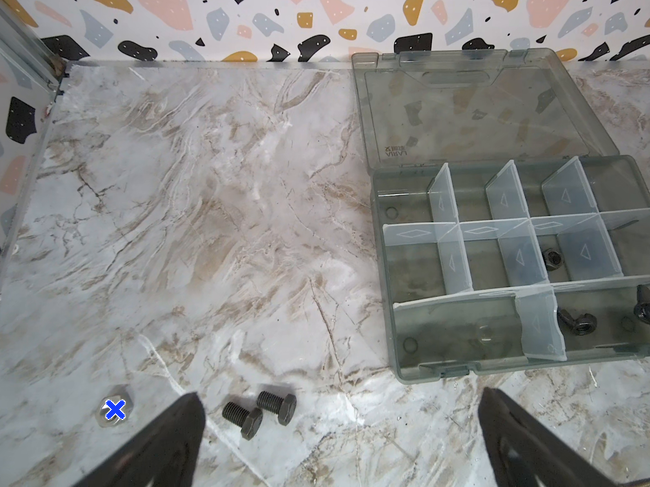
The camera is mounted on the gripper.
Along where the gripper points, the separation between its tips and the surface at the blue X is 0.12 meters.
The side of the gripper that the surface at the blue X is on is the left.
